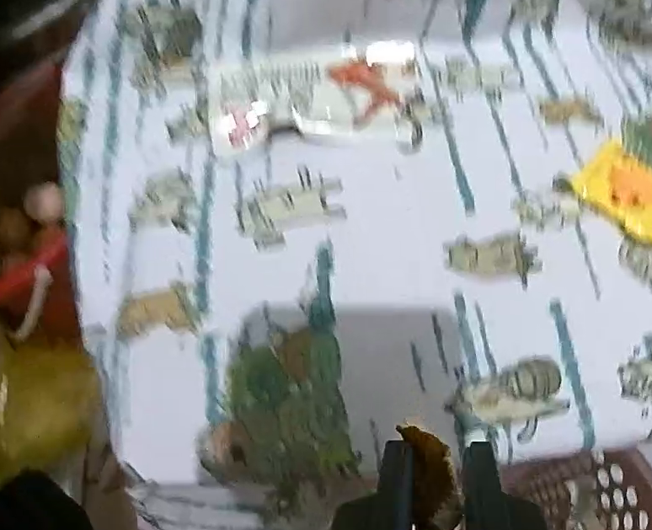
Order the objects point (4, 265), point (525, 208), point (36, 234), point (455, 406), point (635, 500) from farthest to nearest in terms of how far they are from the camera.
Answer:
point (36, 234) > point (4, 265) > point (635, 500) > point (525, 208) > point (455, 406)

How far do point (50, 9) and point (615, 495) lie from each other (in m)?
0.656

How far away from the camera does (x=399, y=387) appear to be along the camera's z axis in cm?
20.7

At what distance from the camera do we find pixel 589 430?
19.2 centimetres

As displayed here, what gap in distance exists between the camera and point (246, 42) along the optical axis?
0.936 feet

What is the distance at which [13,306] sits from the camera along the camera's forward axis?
377 mm

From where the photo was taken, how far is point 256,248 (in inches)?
9.46

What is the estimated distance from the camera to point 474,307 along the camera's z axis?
22.2 cm

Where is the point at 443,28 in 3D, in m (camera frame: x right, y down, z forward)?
(0.066, -0.149, 0.293)

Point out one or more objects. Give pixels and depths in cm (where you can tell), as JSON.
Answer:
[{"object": "small brown scrap", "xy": [431, 484], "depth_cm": 10.9}, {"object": "pink perforated basket", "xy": [618, 503], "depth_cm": 31.4}, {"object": "cloth-covered table", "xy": [383, 284], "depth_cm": 22.9}, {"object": "clear red-printed packet", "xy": [315, 97]}, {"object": "yellow wrapper", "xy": [636, 190], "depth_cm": 24.2}, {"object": "yellow plastic bag", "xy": [5, 409], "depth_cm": 34.1}]

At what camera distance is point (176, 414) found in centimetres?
20.7

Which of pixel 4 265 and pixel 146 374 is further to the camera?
pixel 4 265

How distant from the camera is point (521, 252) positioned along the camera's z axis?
23.3 cm

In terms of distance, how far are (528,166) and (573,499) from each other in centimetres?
30.2

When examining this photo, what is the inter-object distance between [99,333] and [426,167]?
7.15 inches

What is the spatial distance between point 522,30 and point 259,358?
0.268m

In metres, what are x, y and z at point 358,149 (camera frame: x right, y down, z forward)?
(0.015, -0.060, 0.264)

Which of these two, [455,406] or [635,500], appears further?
[635,500]
